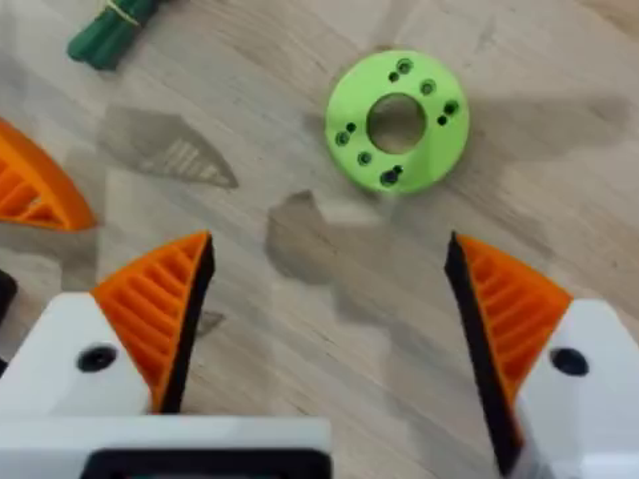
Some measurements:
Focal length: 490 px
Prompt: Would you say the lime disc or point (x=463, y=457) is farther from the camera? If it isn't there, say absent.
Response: point (x=463, y=457)

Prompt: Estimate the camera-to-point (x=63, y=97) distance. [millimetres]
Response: 346 millimeters

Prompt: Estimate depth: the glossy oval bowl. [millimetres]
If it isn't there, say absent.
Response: absent

